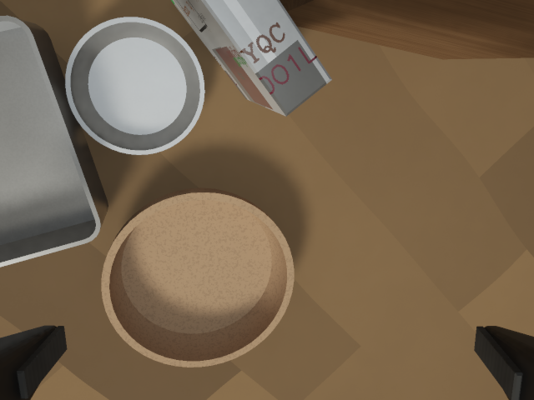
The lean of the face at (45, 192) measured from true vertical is 90 degrees.
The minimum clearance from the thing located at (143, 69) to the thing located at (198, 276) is 18 mm.
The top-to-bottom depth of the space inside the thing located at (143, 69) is 9 mm.
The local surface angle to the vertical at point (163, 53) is 89 degrees.
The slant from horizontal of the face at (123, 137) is 52 degrees.
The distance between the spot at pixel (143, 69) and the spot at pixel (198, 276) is 97 mm.
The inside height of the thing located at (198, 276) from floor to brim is 18 mm.
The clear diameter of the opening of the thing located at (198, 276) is 78 mm.
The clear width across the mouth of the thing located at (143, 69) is 50 mm.
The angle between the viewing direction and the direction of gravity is 20 degrees.
